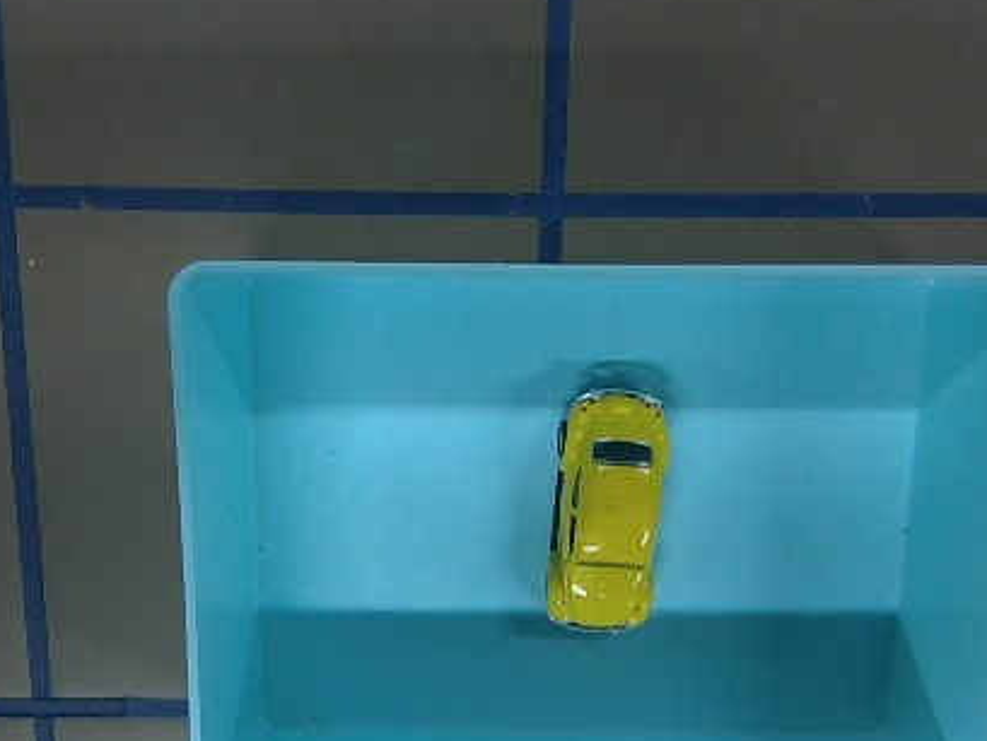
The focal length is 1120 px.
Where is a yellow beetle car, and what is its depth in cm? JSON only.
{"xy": [611, 440], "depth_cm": 47.8}
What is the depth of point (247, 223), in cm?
49.1
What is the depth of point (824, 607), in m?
0.522
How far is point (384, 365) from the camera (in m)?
0.500
